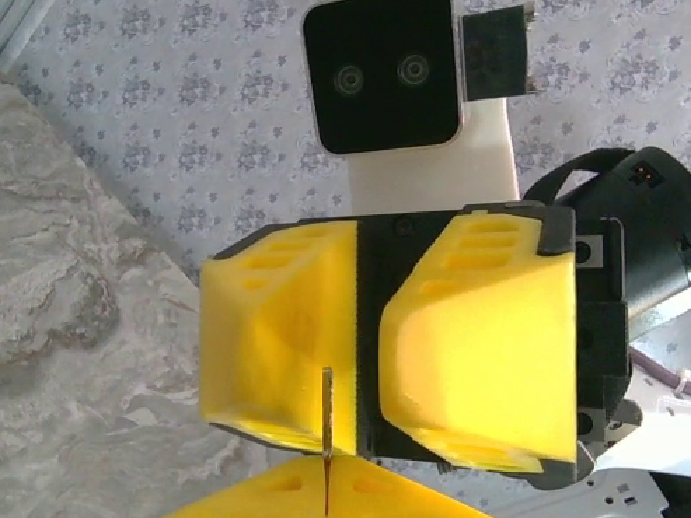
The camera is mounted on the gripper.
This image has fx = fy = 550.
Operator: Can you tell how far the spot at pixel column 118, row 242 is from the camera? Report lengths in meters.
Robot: 0.647 m, roughly.
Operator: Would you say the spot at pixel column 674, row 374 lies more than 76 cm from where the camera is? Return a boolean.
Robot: False
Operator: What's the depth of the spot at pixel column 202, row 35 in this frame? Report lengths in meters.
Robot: 0.680 m, roughly.
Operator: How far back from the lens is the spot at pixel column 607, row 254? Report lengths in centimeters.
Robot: Approximately 17.0 cm.
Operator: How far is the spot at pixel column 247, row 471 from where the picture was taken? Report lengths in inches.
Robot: Its depth is about 22.9 in.
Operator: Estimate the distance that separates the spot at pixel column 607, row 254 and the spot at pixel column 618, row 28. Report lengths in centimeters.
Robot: About 56.4 cm.
